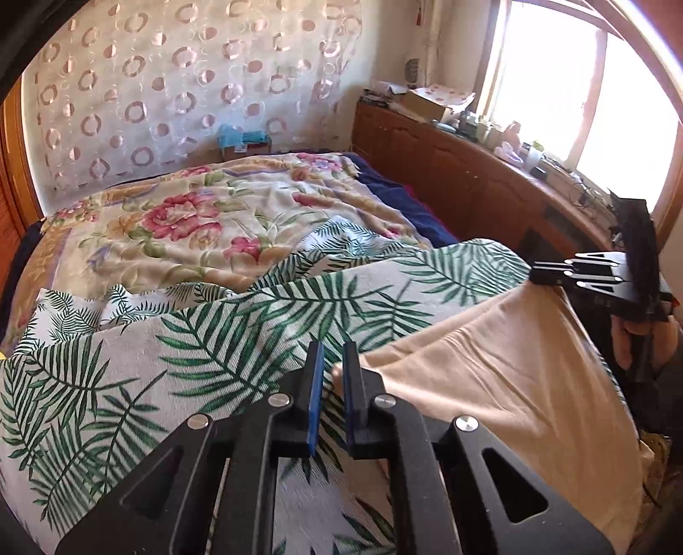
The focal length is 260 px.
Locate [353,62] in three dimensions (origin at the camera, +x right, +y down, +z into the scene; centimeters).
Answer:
(12.4, -150.0, 127.2)

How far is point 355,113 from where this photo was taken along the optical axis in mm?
1595

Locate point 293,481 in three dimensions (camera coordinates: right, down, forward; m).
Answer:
(-0.020, 0.094, 0.103)

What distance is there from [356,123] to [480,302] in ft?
6.095

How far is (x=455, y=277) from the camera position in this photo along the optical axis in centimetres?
23.4

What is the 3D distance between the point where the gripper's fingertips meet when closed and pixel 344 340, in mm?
41

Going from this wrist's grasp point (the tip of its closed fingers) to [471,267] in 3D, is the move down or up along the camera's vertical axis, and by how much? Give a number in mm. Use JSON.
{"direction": "up", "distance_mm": 57}

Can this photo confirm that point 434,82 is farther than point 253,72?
Yes

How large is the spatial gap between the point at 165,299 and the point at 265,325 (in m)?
0.424

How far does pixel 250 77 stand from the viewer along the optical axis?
1.122 meters

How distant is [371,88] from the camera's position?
143.5 centimetres

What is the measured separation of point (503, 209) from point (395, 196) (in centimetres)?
54.7

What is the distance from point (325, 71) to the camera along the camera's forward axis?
125.1 centimetres

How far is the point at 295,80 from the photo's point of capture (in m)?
1.236

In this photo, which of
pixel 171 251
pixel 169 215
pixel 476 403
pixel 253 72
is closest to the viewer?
pixel 476 403

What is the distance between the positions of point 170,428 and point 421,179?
1540 mm

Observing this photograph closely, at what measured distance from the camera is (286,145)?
1531mm

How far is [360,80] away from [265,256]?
5.334 feet

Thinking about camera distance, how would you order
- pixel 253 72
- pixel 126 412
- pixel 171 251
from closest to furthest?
pixel 126 412 < pixel 171 251 < pixel 253 72

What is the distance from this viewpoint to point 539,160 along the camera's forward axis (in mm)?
947

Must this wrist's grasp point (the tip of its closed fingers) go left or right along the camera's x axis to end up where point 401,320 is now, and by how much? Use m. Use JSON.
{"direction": "right", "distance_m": 0.049}

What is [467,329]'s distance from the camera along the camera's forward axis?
0.578 feet

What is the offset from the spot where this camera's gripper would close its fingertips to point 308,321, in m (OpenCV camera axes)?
(-0.017, -0.012, 0.045)

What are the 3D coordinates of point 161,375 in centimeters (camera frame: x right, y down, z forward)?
(-10.3, 5.1, 12.6)

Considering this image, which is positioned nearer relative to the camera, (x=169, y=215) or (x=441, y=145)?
(x=169, y=215)

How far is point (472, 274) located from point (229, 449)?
254 mm

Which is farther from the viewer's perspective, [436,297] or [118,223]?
[118,223]
